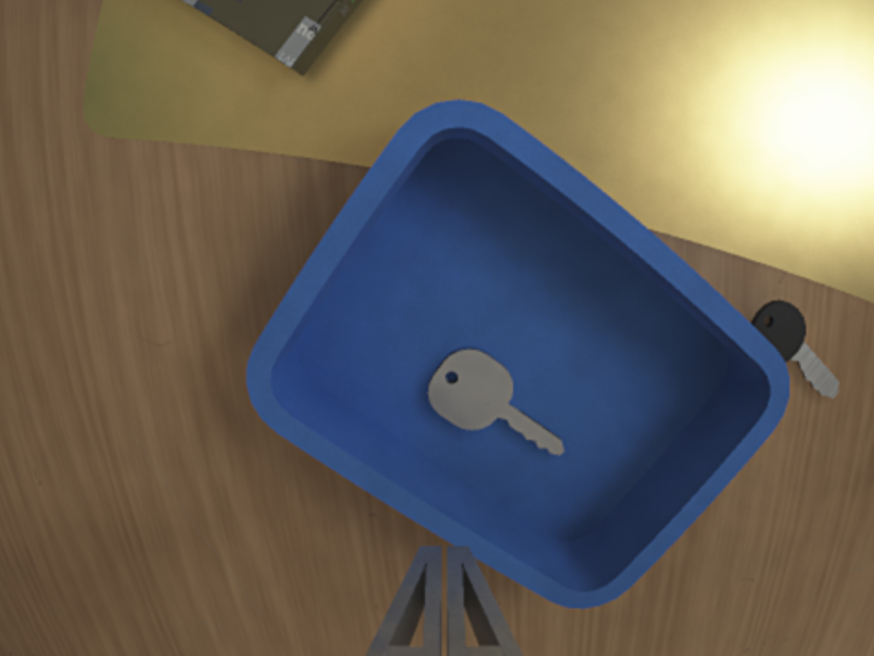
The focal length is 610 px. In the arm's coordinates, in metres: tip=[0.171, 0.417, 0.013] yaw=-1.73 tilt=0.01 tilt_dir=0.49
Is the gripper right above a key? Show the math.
Key: pixel (482, 396)
Where the gripper would land: (445, 408)
Error right in the image ≈ 0.012 m
Error up in the image ≈ 0.004 m
Image right, in the arm's axes = (cos(yaw), sin(yaw)) = (cos(-1.73), sin(-1.73)) = (-0.159, -0.987)
Image up, in the arm's axes = (-sin(yaw), cos(yaw)) = (0.987, -0.159)
Move = error right × image right + error up × image up = 0.012 × (-0.159, -0.987) + 0.004 × (0.987, -0.159) = (0.002, -0.012) m
Goal = tip + move = (0.171, 0.417) + (0.002, -0.012) = (0.173, 0.405) m
Length of the move = √(0.002² + (-0.012)²) = 0.012 m
Lined up (within 0.02 m)? 0.012 < 0.02, so yes
